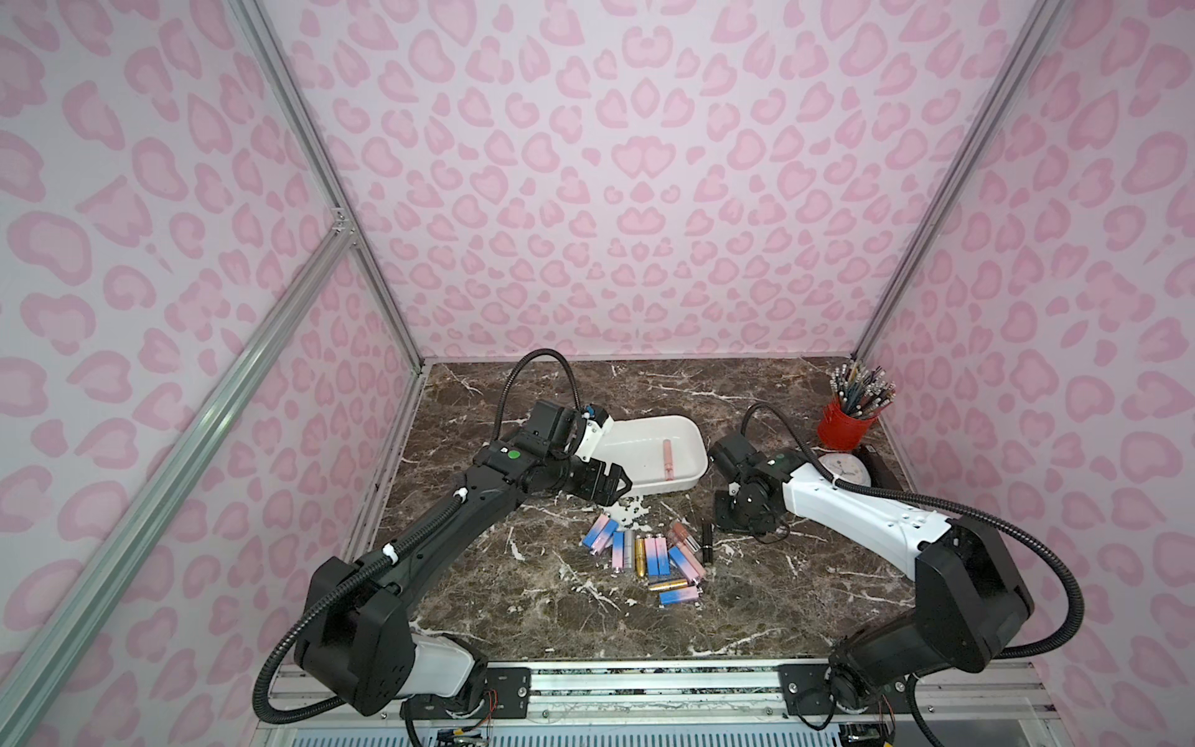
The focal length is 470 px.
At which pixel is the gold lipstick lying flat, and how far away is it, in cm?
(658, 586), 85.5 cm
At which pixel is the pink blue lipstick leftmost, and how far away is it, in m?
(603, 527), 0.920 m
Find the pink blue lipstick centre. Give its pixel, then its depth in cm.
(656, 552), 88.6 cm
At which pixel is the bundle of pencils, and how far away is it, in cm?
(866, 389), 92.4 cm
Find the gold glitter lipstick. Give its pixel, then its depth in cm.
(640, 540), 90.9 cm
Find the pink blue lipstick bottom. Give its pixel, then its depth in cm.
(686, 594), 83.8 cm
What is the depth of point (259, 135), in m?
0.747
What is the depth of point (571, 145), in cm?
87.6
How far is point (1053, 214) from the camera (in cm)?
73.4
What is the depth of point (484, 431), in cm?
109.5
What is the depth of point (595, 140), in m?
0.871
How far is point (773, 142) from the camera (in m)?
0.876
